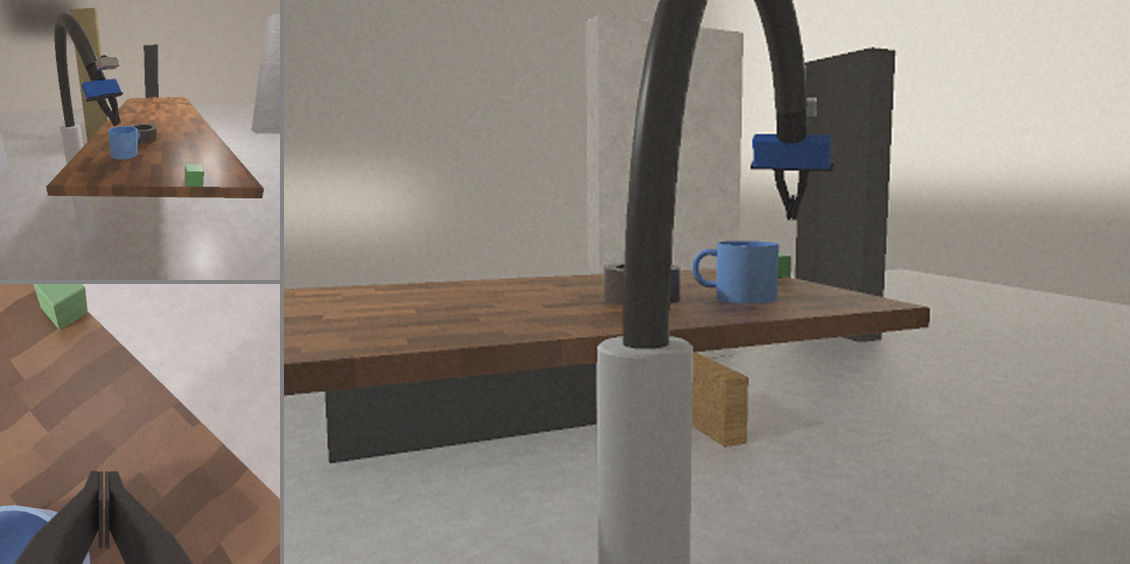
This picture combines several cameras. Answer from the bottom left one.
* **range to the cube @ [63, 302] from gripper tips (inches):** 8.6
